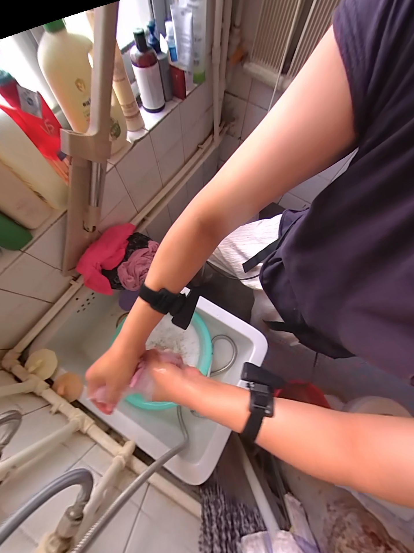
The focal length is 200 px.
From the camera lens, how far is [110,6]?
0.36 meters

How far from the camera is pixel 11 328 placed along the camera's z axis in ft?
1.64

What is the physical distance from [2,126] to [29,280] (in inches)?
12.37

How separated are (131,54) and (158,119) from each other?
13.6 cm

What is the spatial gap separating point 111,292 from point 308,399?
3.359 ft

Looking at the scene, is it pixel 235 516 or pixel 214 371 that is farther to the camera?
pixel 214 371

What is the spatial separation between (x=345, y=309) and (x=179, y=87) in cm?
71.9

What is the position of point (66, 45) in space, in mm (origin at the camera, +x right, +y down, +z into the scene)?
(-239, -393, 333)

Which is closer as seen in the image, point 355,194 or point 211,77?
point 355,194

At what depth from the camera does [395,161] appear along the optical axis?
0.15m

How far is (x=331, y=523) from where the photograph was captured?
0.39 meters

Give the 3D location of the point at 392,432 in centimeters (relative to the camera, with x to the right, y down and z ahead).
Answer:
(20.5, 17.2, 21.5)

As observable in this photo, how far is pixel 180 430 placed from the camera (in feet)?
1.86

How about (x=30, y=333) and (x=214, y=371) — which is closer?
(x=30, y=333)

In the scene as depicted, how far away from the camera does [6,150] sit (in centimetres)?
33.8

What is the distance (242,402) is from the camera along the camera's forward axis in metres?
0.30

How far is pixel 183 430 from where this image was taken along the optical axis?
569 mm

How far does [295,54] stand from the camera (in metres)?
0.55

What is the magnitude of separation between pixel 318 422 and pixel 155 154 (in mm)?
754

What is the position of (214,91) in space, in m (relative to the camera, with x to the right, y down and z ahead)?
(0.025, -0.633, 0.669)

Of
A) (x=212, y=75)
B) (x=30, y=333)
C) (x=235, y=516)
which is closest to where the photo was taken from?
(x=235, y=516)

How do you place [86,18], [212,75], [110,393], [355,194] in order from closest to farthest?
[355,194], [110,393], [86,18], [212,75]

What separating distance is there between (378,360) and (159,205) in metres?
0.74
